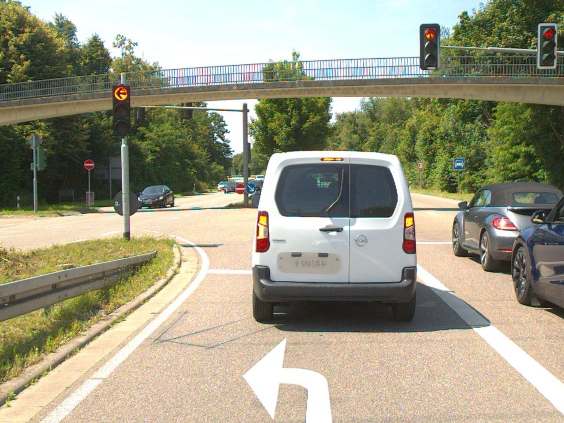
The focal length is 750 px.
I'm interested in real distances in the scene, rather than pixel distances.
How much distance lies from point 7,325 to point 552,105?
3884 cm

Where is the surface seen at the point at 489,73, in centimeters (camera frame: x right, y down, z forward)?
(1141, -719, 4019)

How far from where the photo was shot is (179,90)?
133 feet

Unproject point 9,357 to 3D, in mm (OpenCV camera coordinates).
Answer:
(-2161, 1100, 6146)

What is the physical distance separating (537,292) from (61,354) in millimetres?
5491

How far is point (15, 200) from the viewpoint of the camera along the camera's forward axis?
56.5m

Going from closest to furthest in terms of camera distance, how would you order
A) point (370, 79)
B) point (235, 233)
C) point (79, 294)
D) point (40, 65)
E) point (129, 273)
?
1. point (79, 294)
2. point (129, 273)
3. point (235, 233)
4. point (370, 79)
5. point (40, 65)

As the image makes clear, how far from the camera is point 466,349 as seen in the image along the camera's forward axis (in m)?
6.78

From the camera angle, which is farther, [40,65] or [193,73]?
[40,65]

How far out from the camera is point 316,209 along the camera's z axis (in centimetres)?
769

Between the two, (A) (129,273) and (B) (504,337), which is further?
(A) (129,273)

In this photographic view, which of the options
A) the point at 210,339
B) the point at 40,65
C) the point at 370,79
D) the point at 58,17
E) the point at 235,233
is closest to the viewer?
the point at 210,339

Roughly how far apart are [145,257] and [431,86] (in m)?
27.1

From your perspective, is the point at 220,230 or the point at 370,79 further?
the point at 370,79

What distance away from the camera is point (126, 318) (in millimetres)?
8444

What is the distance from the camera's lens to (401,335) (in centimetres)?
749

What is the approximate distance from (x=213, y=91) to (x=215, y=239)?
71.6ft

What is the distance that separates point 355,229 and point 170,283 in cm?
433

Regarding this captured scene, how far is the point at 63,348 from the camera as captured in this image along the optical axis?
6.77 metres

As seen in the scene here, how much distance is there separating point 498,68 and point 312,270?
113 feet

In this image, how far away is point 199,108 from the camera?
144ft

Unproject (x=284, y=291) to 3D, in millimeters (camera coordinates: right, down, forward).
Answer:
(32, 776, 7614)

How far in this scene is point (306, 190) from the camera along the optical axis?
772 cm
